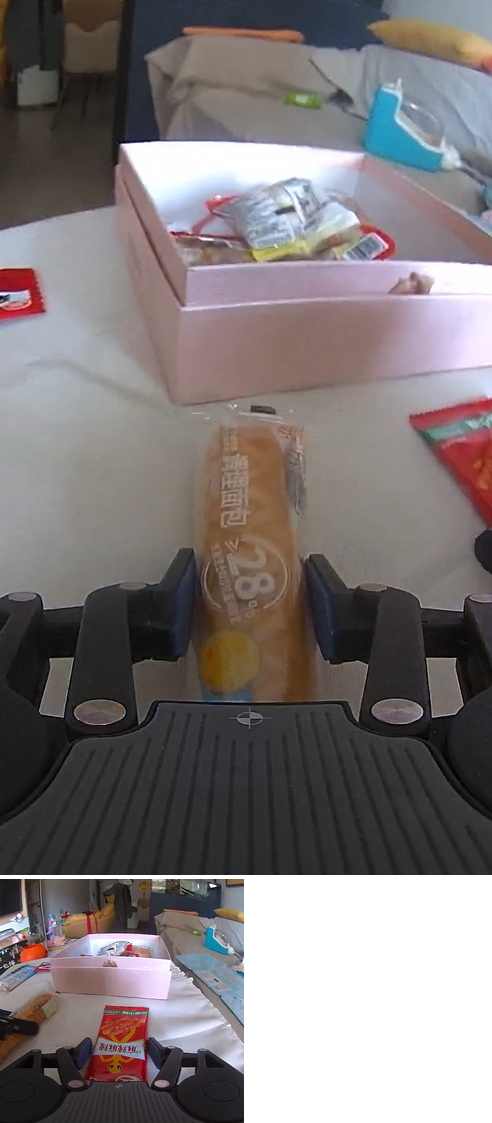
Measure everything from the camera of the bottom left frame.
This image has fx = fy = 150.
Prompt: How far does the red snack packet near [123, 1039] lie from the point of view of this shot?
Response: approximately 5 inches

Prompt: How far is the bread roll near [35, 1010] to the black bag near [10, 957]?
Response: approximately 28 inches

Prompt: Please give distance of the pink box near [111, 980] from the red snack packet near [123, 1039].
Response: approximately 4 inches

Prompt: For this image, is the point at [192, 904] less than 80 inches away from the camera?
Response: yes

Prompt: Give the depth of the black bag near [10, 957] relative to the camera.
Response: approximately 24 inches

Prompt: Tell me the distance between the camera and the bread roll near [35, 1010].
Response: approximately 7 inches

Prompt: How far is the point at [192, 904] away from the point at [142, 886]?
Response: approximately 146 inches

